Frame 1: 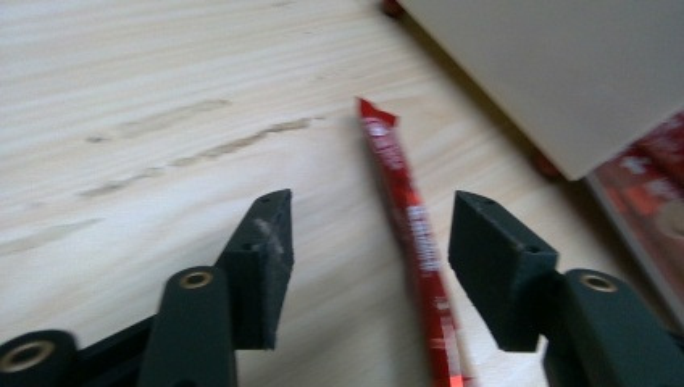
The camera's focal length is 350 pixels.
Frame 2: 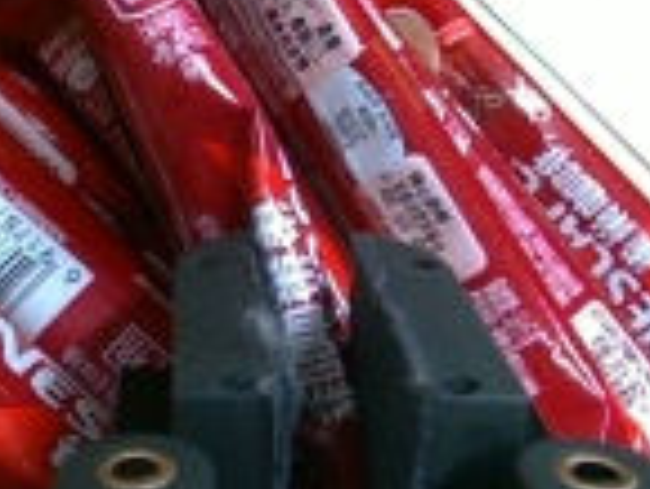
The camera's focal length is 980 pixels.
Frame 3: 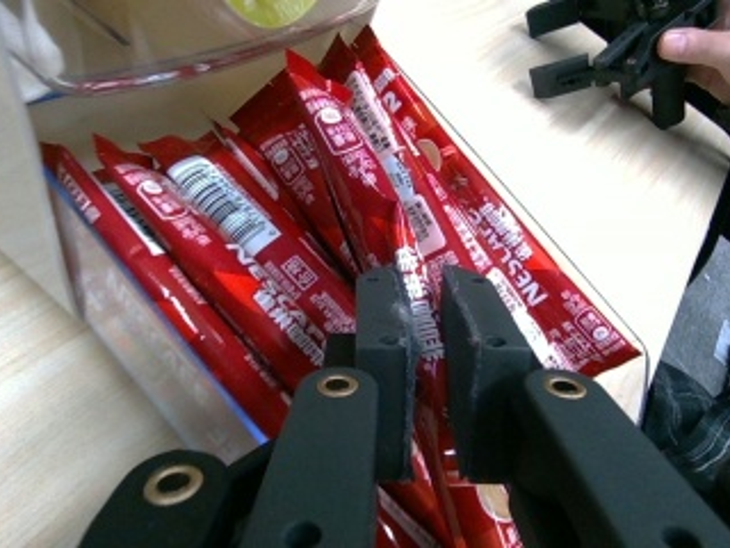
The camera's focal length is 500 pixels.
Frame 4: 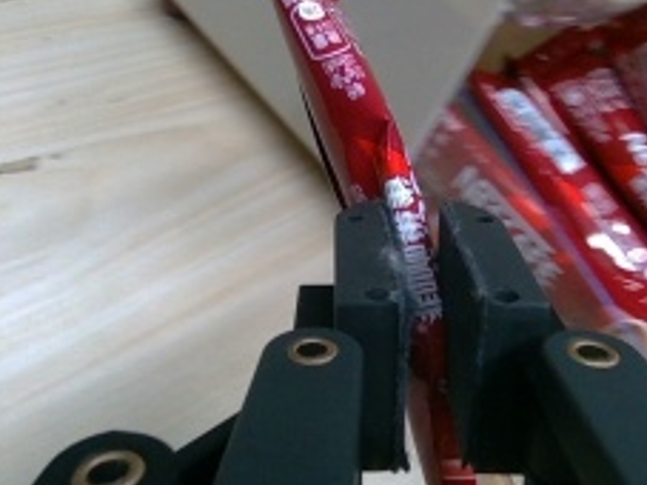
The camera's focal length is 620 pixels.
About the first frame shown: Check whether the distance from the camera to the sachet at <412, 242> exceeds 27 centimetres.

No.

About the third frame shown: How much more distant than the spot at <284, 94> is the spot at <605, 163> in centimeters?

Depth difference is 19.3 centimetres.

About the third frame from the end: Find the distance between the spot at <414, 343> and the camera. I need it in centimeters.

Close to 8.3 centimetres.

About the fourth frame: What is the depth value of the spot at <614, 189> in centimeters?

The depth is 19.5 centimetres.

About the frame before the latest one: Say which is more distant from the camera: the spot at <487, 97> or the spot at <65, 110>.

The spot at <487, 97> lies farther out.

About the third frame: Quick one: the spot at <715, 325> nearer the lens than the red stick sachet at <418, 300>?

No.

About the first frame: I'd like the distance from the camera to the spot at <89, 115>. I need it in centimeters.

14.3 centimetres, roughly.

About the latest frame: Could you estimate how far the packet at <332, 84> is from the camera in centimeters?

I'd estimate 10.8 centimetres.

